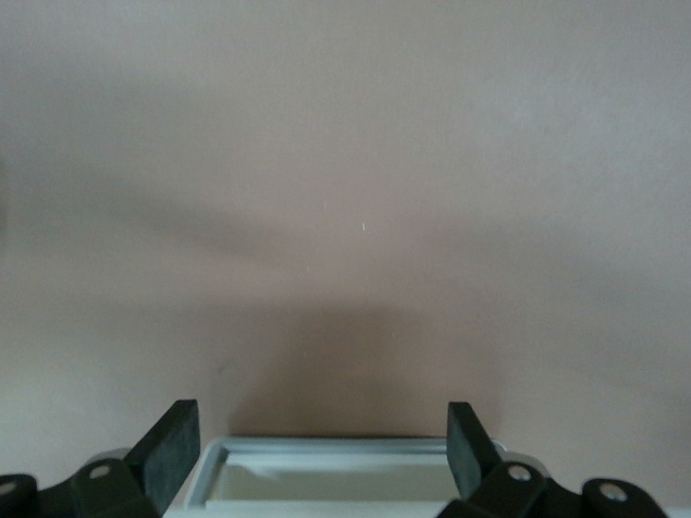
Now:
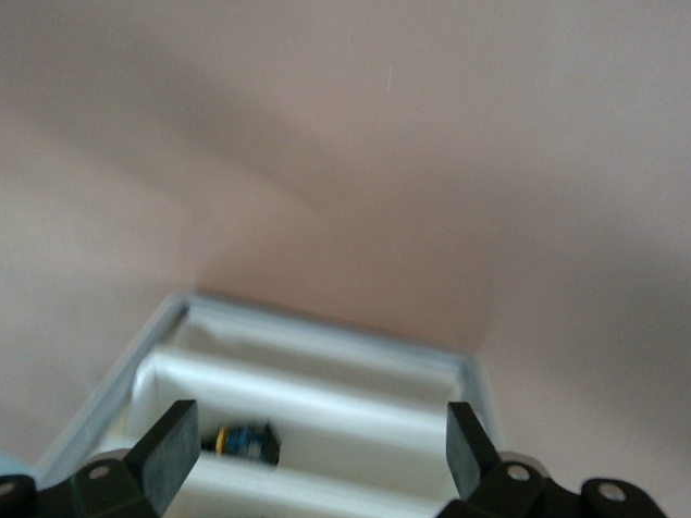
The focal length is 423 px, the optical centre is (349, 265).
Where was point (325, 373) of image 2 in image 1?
[363, 489]
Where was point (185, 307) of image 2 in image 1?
[223, 454]
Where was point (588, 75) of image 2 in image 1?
[519, 194]
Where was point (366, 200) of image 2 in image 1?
[366, 325]
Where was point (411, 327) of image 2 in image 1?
[432, 425]
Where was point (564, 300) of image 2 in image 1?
[560, 372]
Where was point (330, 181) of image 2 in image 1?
[332, 315]
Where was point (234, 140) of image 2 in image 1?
[245, 300]
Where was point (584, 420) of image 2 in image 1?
[618, 480]
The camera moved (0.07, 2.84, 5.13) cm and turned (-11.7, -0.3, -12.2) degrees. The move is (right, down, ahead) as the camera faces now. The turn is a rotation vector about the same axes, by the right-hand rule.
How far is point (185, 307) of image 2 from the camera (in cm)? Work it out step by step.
In image 1: (223, 454)
Lens distortion: small
Without the rotation = (223, 454) rotated by (11.7, 0.3, 12.2) degrees = (207, 330)
Shift in y = 330 − 307 = 23 px
Pixels from centre = 330 − 265 = 65 px
Depth = (focal length × move down − pixels from centre × move ahead) ÷ shift = (423 × 2.84 − 65 × 5.13) ÷ 23 = (1201.32 − 333.45) ÷ 23 = 867.87 ÷ 23 = 37.7 cm
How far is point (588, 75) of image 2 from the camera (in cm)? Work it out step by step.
In image 1: (519, 194)
Lens distortion: small
Without the rotation = (519, 194) rotated by (11.7, 0.3, 12.2) degrees = (551, 142)
Shift in y = 142 − 75 = 67 px
Pixels from centre = 142 − 265 = -123 px
Depth = (focal length × move down − pixels from centre × move ahead) ÷ shift = (423 × 2.84 − (-123) × 5.13) ÷ 67 = (1201.32 − (-630.99)) ÷ 67 = 1832.31 ÷ 67 = 27.3 cm
